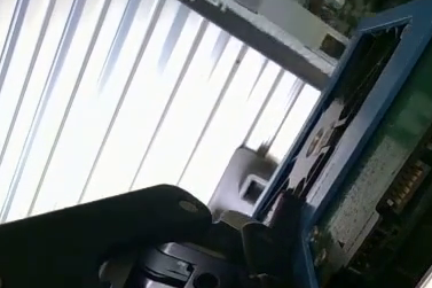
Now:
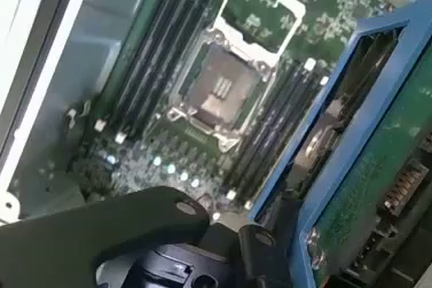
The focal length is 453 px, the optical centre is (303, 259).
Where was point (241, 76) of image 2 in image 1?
out of view
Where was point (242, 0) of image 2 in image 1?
out of view
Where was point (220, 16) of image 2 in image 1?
out of view
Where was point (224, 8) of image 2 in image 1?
out of view
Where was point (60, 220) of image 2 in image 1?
on the gripper
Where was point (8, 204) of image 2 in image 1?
out of view
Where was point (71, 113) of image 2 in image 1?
out of view
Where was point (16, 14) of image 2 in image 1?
out of view
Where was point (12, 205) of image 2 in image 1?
out of view
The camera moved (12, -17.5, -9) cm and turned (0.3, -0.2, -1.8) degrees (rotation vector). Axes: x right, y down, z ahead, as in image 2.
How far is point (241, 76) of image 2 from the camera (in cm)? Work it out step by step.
Same point in image 1: out of view, so can't triangulate
Depth ≈ 42.2 cm
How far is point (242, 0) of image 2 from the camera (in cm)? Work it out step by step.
Same point in image 1: out of view, so can't triangulate
Depth ≈ 39.8 cm
